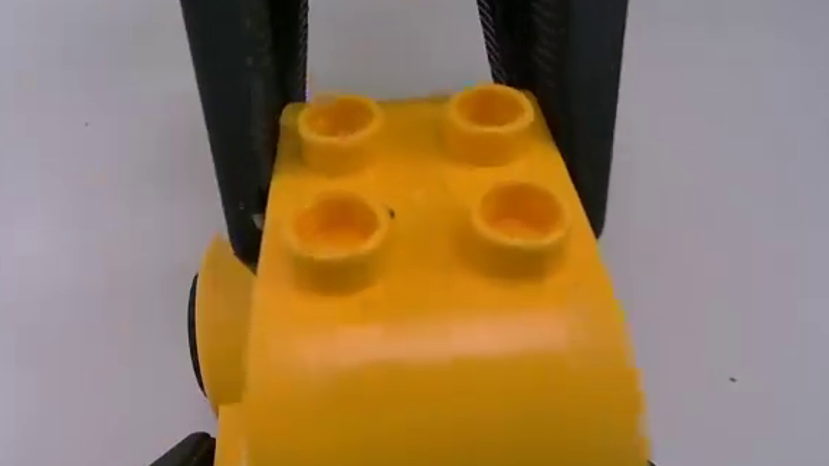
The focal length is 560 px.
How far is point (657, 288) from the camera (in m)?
0.127
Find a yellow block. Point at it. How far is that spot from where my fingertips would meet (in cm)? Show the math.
Where the fingertips would meet: pixel (398, 462), depth ≈ 9.5 cm
Yellow block: pixel (445, 426), depth ≈ 4.4 cm
Forward = object depth - fingertip depth = 4.4 - 9.5 = -5.1 cm
Right of the fingertips ≈ 0.3 cm
Down from the fingertips ≈ -2.1 cm
Distance = sqrt(forward^2 + right^2 + down^2) = sqrt((-5.1)^2 + 0.3^2 + (-2.1)^2) = 5.5 cm
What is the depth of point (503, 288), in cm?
4.8
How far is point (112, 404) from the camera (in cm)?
11.3
